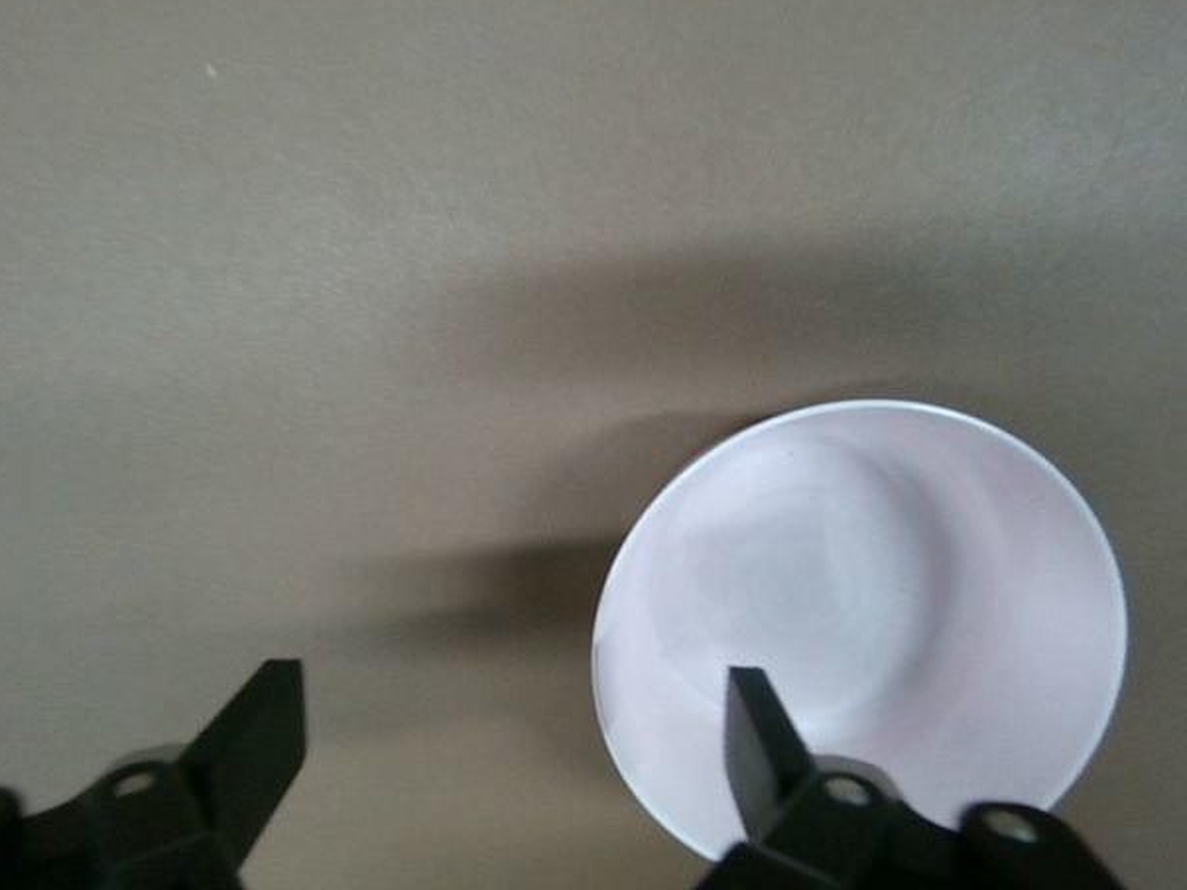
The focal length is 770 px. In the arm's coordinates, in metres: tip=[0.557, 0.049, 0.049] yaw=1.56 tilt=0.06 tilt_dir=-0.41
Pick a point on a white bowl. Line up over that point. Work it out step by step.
White bowl: at (882, 554)
Going straight down, the gripper lands at: (531, 617)
Gap right in the image: about 0.097 m
Gap up in the image: about 0.019 m
Image right, in the arm's axes = (cos(yaw), sin(yaw)) = (cos(1.56), sin(1.56)) = (0.011, 1.000)
Image up, in the arm's axes = (-sin(yaw), cos(yaw)) = (-1.000, 0.011)
Move = gap right * image right + gap up * image up = 0.097 * (0.011, 1.000) + 0.019 * (-1.000, 0.011) = (-0.018, 0.097) m
Target = tip + move = (0.557, 0.049) + (-0.018, 0.097) = (0.539, 0.146) m
Length of the move = sqrt((-0.018)^2 + 0.097^2) = 0.099 m
Lined up before moving (within 0.02 m)? 0.099 >= 0.02, so no
